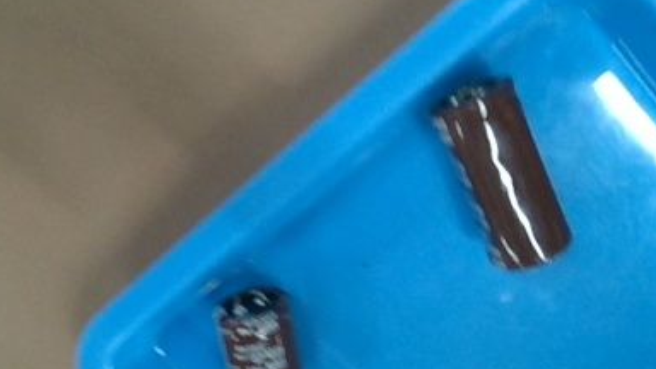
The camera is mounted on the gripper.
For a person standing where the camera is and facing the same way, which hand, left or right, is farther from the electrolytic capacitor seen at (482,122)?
left
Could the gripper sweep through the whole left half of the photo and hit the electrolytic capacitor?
no
